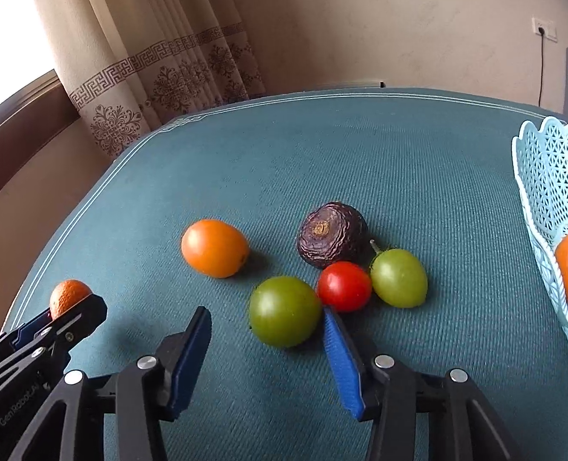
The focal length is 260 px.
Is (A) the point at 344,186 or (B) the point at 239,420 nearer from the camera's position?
(B) the point at 239,420

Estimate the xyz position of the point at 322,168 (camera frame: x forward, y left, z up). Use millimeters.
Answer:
(218, -34, 53)

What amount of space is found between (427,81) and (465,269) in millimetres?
1256

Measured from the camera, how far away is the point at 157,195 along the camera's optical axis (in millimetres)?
255

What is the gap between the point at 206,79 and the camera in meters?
0.75

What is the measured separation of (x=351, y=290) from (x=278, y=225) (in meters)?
0.08

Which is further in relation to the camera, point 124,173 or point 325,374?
point 124,173

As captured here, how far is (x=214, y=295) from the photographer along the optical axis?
156 mm

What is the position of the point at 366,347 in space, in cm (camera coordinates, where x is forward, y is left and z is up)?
(8.0, -2.9, -4.0)

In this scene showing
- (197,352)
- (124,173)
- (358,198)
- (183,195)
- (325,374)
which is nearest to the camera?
(197,352)

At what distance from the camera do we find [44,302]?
192 mm

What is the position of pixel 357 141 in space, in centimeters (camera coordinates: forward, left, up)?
(23.6, -7.1, 8.6)

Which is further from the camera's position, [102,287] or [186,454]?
[102,287]

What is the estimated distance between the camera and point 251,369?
120 mm

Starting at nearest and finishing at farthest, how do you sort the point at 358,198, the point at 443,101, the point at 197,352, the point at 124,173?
the point at 197,352
the point at 358,198
the point at 443,101
the point at 124,173

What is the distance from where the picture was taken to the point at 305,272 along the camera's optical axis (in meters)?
0.15

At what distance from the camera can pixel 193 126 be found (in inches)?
14.76

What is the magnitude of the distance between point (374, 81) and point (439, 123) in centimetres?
105.4

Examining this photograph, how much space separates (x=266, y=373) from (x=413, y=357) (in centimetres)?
7.4

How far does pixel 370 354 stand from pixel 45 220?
0.63 metres

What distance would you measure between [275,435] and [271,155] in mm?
232

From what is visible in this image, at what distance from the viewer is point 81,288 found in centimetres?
12.4

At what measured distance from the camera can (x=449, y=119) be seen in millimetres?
237
